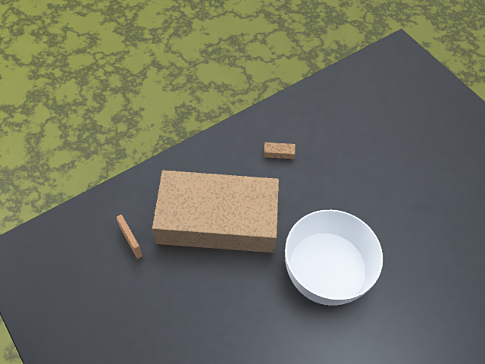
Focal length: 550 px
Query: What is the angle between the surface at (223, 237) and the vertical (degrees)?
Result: 1°
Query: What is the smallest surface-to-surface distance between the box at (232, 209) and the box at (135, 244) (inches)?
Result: 1.1 inches
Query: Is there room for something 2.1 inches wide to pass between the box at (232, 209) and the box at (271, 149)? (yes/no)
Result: Yes
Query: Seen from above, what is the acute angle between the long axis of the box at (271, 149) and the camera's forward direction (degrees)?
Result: 90°
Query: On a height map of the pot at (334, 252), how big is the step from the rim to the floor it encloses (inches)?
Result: 2.4 inches
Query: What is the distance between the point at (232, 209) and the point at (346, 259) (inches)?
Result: 8.3 inches
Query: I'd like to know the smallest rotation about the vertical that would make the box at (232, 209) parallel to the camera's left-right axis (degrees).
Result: 4°
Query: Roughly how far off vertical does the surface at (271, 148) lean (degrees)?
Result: 89°
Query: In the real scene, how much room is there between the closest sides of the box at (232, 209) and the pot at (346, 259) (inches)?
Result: 0.7 inches
